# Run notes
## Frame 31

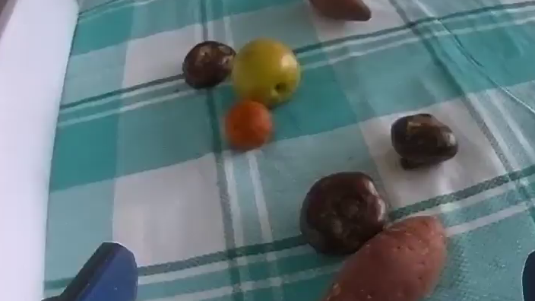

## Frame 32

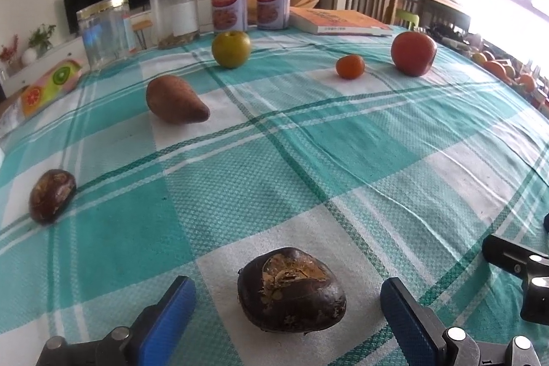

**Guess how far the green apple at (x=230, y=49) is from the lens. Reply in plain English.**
Roughly 250 mm from the viewpoint.

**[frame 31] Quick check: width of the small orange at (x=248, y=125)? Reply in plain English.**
I'd say 33 mm.

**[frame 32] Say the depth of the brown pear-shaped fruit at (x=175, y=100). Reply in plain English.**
Somewhere near 177 mm.

